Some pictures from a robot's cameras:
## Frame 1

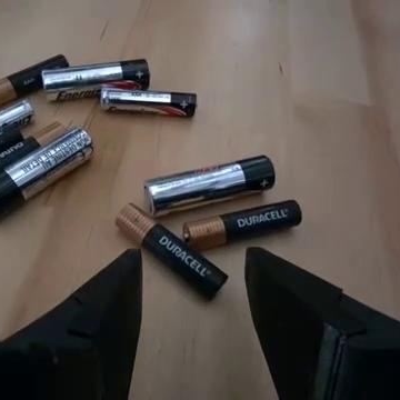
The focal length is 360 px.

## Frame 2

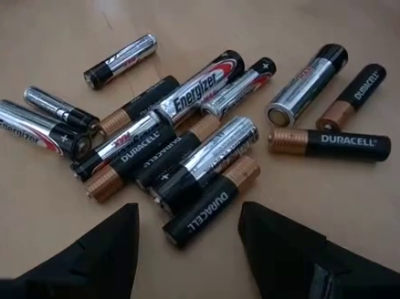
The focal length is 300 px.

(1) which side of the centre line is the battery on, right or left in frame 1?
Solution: left
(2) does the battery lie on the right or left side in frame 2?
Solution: right
